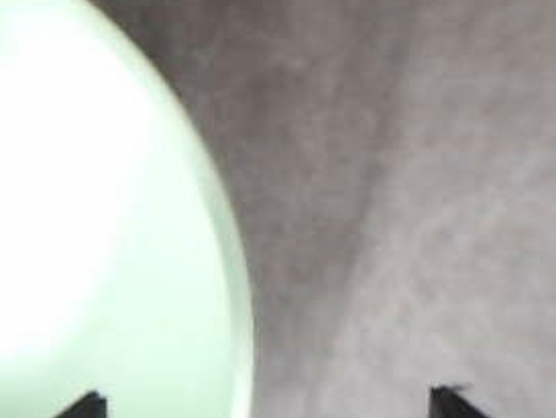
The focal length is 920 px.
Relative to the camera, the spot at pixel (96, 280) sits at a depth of 7.9 inches.
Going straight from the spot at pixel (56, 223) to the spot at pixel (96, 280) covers 0.6 inches.
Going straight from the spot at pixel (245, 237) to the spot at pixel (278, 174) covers 0.6 inches.
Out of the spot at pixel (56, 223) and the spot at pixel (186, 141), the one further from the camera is the spot at pixel (56, 223).
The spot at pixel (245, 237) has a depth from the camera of 7.7 inches.
